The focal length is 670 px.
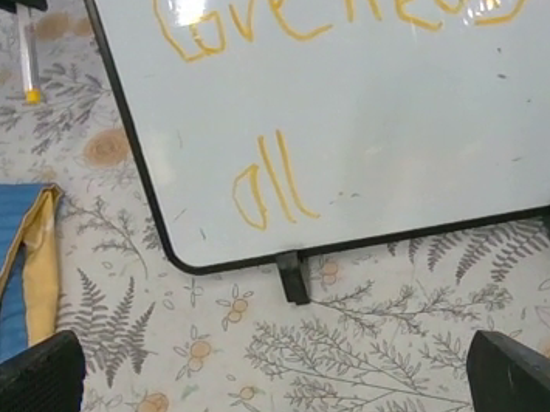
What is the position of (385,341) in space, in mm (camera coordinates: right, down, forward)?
(64, 79, 383)

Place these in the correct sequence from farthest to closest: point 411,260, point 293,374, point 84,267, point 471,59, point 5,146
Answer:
point 5,146 > point 84,267 > point 411,260 > point 293,374 > point 471,59

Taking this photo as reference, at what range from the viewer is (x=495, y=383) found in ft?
0.428

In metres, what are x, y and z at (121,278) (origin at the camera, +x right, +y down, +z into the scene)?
(-0.103, 0.049, 0.452)

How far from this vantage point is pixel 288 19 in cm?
35.9

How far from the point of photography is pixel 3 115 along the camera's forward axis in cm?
58.0

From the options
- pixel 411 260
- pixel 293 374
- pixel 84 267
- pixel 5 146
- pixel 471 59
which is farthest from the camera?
pixel 5 146

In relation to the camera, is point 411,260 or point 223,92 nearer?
point 223,92

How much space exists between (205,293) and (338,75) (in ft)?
0.531

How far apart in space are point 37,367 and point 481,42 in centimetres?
29.9

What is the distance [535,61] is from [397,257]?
0.137 metres

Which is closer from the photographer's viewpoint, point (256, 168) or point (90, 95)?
point (256, 168)

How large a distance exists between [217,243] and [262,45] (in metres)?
0.119

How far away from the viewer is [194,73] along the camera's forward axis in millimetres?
373

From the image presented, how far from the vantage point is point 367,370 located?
0.375 metres

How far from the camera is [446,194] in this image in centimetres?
38.1

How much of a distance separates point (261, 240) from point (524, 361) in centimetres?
28.7

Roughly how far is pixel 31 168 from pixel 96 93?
0.084 metres

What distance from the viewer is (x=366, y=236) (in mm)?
394

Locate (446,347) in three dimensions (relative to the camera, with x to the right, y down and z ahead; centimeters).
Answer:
(9.7, 8.0, 37.2)

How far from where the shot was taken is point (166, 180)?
1.299 ft

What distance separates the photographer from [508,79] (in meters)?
0.357

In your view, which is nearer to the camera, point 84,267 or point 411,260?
point 411,260
